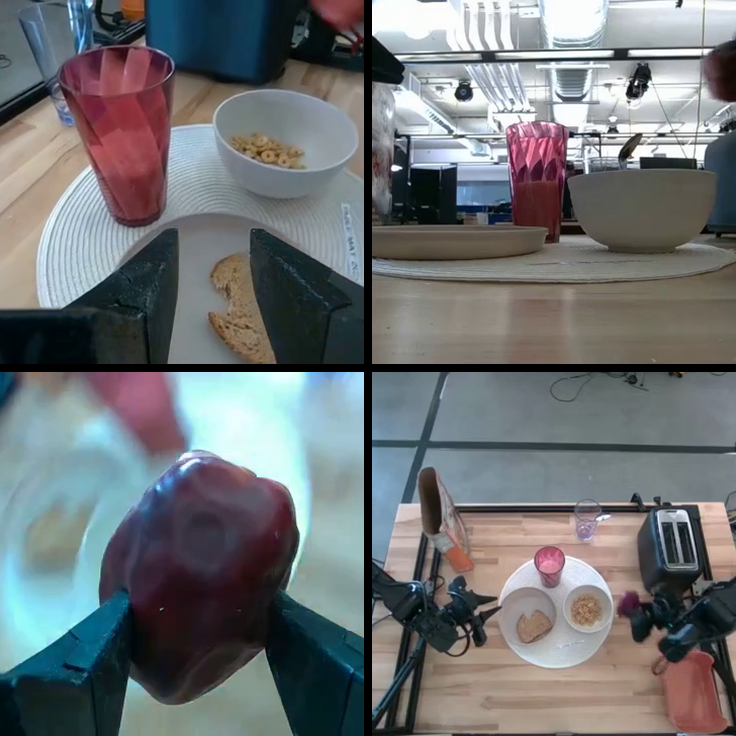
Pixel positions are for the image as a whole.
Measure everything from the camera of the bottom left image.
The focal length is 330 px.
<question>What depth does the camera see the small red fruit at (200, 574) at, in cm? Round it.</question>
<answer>Its depth is about 8 cm.</answer>
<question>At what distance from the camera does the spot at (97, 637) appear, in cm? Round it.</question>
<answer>Somewhere near 7 cm.</answer>
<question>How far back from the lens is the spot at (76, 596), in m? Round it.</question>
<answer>Roughly 0.35 m from the viewpoint.</answer>
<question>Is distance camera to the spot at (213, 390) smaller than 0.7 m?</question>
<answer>yes</answer>
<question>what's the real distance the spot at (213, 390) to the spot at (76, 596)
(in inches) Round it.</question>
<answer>Straight line: 12 in.</answer>
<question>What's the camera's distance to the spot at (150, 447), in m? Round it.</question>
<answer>Looks like 0.35 m.</answer>
